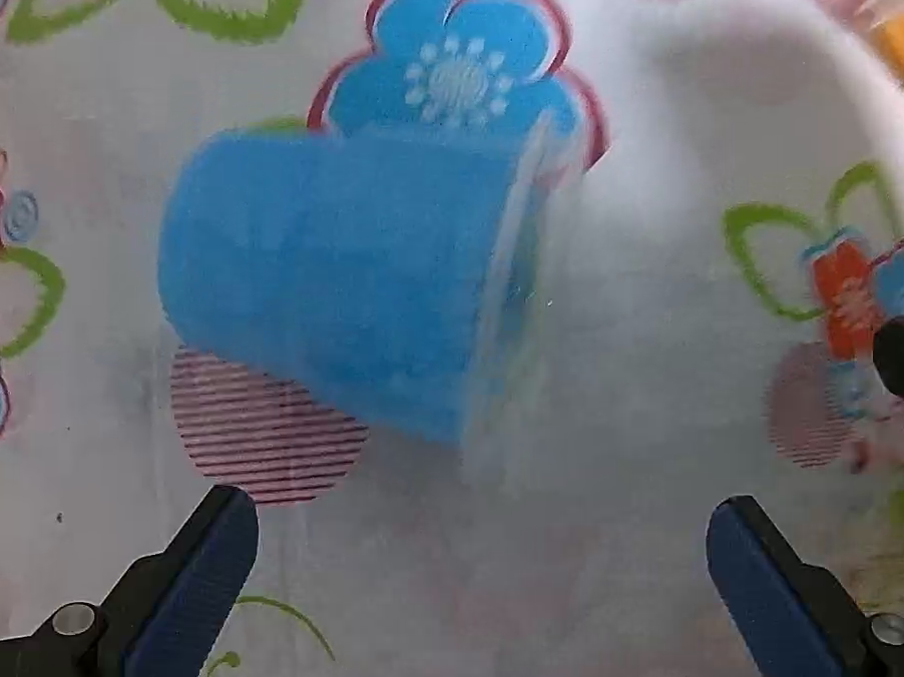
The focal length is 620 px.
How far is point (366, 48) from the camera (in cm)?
17.7
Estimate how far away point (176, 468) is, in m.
0.151
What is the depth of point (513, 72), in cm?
17.8
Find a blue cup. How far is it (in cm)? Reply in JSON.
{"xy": [369, 269], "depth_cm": 10.1}
